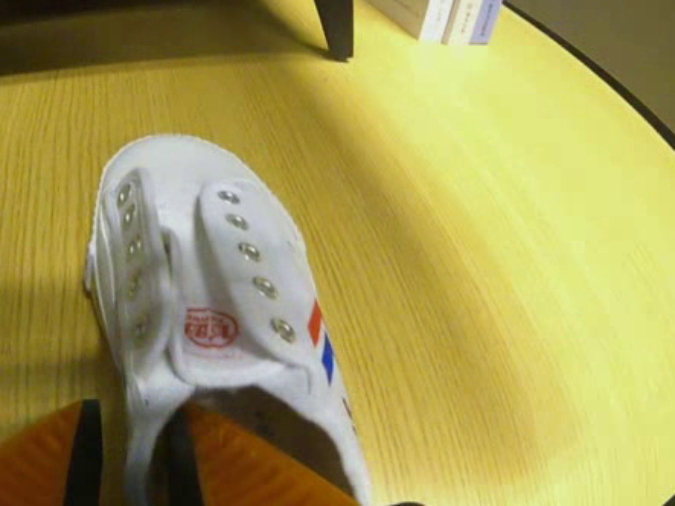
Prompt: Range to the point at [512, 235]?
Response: about 23.2 cm

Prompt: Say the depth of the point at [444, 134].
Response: about 26.3 cm

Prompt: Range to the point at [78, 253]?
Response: about 16.1 cm

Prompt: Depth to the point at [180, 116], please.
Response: about 21.9 cm

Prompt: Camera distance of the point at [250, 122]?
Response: about 22.8 cm

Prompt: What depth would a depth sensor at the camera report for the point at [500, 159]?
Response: about 26.5 cm

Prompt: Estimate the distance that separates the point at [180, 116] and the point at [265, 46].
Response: about 9.2 cm

